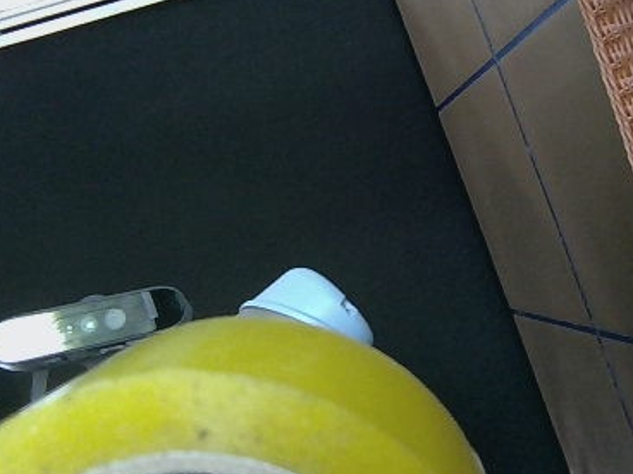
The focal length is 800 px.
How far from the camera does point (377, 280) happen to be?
1.457 metres

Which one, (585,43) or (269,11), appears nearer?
(585,43)

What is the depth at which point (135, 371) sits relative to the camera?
13.1 cm

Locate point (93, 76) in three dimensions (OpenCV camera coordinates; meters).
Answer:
(-0.393, -0.287, 1.446)

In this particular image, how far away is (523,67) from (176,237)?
72.9 centimetres

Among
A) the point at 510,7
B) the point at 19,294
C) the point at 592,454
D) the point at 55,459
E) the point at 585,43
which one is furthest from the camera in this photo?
the point at 19,294

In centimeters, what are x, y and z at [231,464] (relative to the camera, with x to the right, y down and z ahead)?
(-1.2, 3.4, 12.4)

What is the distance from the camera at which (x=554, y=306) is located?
1196 mm

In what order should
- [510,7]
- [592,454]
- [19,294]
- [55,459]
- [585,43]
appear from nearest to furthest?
1. [55,459]
2. [585,43]
3. [510,7]
4. [592,454]
5. [19,294]

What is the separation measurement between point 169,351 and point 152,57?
138.6cm

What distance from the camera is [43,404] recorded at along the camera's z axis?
136 mm

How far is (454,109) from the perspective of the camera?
133.6 centimetres

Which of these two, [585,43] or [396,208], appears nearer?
[585,43]

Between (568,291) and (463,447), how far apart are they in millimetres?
1021

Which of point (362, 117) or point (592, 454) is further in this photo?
point (362, 117)

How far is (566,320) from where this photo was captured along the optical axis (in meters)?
1.163

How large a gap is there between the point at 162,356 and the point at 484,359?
1.381 meters

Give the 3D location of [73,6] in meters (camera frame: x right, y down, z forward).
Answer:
(-0.426, -0.408, 1.428)

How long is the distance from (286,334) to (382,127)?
4.404ft

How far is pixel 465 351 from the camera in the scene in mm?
1458

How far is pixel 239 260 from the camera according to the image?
57.13 inches

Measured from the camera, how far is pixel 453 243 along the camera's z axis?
57.46 inches

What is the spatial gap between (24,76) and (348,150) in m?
0.580
